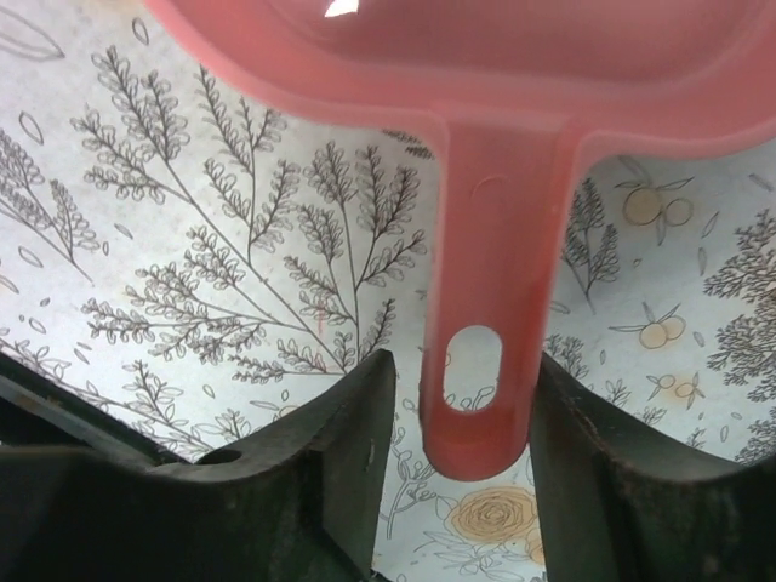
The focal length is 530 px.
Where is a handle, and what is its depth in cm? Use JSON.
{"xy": [511, 169], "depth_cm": 10.2}
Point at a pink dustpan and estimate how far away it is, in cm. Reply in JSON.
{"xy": [536, 85], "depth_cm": 10.8}
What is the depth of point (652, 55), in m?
0.112
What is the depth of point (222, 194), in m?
0.133
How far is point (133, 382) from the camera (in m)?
0.165
